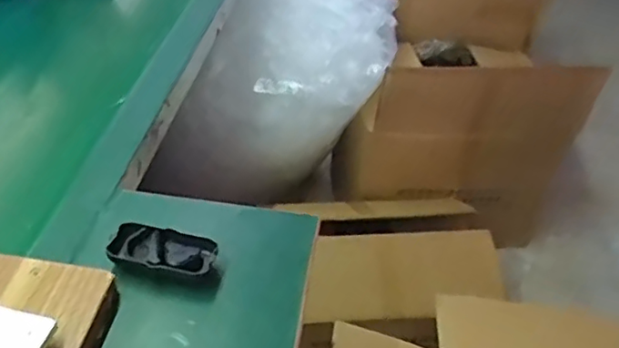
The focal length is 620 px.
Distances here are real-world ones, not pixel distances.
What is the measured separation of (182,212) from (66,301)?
0.544 ft

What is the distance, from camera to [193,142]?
4.786 feet

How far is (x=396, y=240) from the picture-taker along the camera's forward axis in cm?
144.8

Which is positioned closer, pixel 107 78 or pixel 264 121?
pixel 107 78

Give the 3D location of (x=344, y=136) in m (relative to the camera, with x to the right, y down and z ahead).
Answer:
(0.088, -0.096, 1.598)

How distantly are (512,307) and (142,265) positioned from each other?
2.687 ft

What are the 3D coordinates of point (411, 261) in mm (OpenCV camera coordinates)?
(243, 208, 1487)

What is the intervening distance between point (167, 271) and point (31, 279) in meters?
0.131

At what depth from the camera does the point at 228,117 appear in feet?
4.680

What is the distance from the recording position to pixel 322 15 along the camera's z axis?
1435mm

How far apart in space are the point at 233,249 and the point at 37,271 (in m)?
0.197

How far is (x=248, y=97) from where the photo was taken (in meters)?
1.407

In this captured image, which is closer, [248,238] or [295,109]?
[248,238]

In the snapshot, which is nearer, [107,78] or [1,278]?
[1,278]

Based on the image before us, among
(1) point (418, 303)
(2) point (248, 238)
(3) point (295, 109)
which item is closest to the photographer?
(2) point (248, 238)

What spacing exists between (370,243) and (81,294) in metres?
0.937

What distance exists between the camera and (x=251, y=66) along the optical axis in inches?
54.12

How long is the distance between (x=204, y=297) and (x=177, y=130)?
2.925 feet

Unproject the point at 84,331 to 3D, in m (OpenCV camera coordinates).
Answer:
(-0.201, 0.140, 0.531)

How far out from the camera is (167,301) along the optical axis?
593 mm

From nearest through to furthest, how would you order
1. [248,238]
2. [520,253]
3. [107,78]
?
1. [248,238]
2. [107,78]
3. [520,253]

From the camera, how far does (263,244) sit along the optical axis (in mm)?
673

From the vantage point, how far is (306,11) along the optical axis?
4.677 ft
